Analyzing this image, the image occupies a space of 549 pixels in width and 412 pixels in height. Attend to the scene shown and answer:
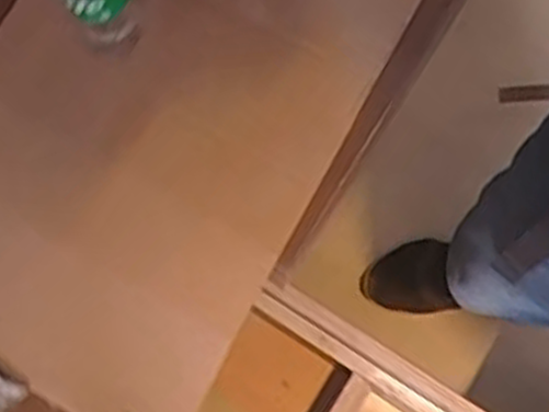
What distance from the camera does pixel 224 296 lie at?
0.813 metres

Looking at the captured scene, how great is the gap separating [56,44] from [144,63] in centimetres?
8.8

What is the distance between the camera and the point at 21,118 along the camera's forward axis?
0.831 meters

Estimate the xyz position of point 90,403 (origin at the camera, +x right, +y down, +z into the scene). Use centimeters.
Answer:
(-19.2, 20.6, 89.7)

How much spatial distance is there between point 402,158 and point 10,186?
0.711m

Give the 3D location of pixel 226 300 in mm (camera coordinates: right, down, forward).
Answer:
(-46, 89, 812)

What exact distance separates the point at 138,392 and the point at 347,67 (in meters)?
0.386

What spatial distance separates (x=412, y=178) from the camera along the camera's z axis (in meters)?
1.394

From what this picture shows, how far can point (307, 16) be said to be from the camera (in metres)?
0.856

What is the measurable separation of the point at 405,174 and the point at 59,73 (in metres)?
0.705

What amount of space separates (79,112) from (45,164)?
63mm

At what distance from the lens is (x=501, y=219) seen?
0.716 m

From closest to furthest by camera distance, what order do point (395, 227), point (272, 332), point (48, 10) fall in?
point (48, 10) < point (272, 332) < point (395, 227)

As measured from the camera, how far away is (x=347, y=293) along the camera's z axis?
135.0 cm

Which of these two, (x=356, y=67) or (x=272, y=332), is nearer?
(x=356, y=67)

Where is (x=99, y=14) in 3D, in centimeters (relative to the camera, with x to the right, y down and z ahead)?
(-15.1, -16.5, 73.0)

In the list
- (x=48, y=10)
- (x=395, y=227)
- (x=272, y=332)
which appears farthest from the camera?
(x=395, y=227)

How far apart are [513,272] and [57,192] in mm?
442

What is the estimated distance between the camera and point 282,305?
0.996 metres

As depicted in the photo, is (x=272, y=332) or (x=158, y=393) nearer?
(x=158, y=393)

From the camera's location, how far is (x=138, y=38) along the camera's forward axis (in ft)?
2.697

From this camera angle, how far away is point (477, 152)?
1.440 meters
